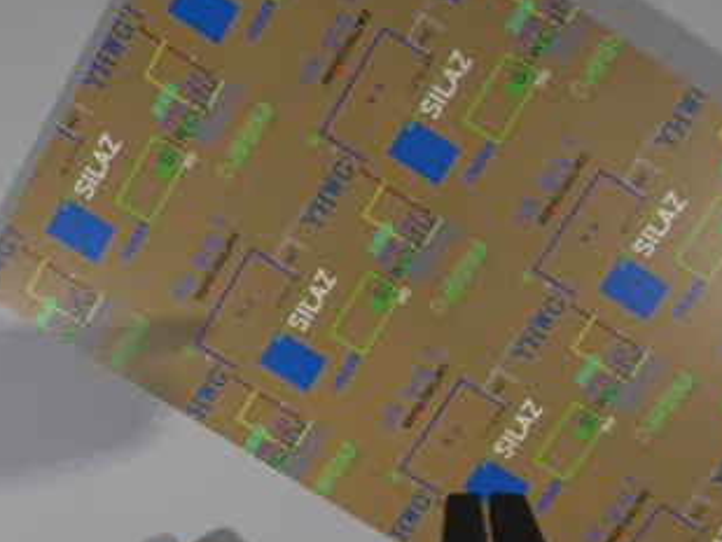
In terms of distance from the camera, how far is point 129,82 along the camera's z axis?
20.5 cm

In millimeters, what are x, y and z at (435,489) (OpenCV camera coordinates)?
(21, 62, 210)

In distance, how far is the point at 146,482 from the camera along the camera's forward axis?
0.233 meters

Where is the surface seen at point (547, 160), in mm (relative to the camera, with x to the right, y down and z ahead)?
(49, -29, 197)

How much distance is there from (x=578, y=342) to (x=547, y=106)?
63mm

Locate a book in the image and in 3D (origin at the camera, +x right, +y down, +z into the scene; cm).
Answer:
(442, 234), at (2.2, -0.9, 20.2)

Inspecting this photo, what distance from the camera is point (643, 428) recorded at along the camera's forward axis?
0.203m

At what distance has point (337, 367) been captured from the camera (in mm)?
209

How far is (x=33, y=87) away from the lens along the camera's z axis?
8.75 inches

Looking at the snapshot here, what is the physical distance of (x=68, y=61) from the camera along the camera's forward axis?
0.221 metres

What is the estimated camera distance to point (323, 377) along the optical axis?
20.9 cm

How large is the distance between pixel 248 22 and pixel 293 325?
8.0 centimetres

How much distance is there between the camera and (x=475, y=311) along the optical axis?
0.203 metres
